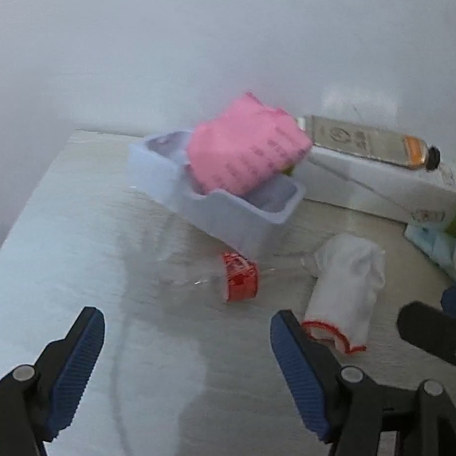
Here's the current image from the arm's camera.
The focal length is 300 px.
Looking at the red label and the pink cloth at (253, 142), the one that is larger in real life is the pink cloth.
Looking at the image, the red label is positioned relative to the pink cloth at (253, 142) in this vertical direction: down.
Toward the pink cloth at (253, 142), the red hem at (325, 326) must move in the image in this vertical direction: up.
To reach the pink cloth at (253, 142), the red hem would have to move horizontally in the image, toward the left.
